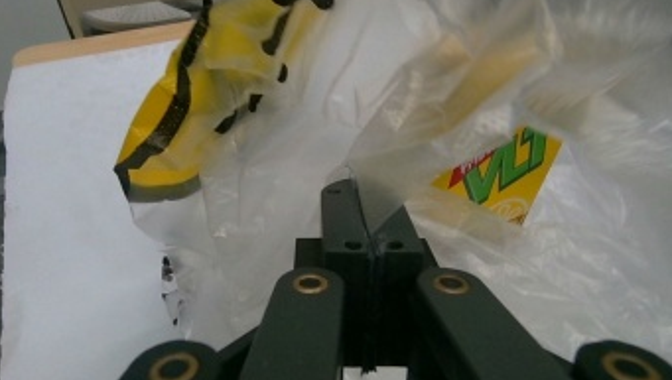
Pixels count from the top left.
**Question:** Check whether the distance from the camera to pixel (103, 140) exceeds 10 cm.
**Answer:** yes

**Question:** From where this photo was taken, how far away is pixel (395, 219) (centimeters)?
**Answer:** ~9.4 cm

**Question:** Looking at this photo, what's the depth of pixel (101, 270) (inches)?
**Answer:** ~8.5 in

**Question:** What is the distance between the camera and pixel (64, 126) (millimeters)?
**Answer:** ~308 mm

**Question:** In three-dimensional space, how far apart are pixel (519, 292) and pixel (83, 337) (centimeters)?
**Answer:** ~20.4 cm

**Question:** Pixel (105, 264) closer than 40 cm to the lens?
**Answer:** yes

